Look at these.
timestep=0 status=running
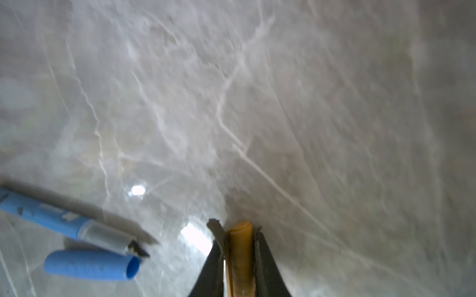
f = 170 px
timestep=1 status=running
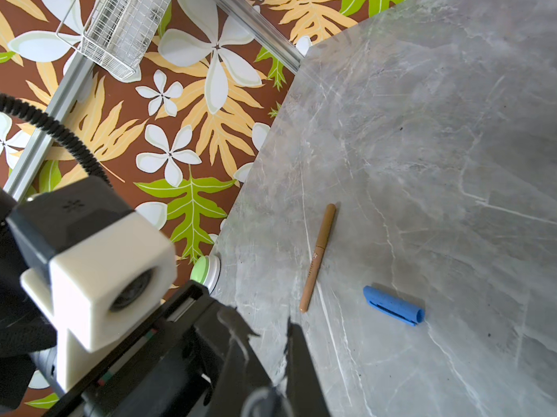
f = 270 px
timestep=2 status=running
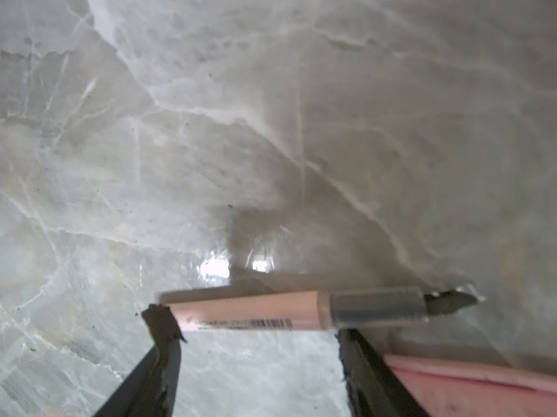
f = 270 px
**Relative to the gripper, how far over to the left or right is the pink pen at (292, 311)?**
Right by 0.5 inches.

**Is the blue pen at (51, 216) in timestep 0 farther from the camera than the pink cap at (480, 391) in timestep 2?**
Yes.

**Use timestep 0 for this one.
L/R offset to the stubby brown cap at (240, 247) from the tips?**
Right by 0.1 inches.

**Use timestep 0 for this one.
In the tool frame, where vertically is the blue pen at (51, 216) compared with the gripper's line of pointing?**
Up by 0.2 inches.

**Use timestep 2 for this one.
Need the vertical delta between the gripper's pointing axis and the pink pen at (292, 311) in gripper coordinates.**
Up by 0.4 inches.

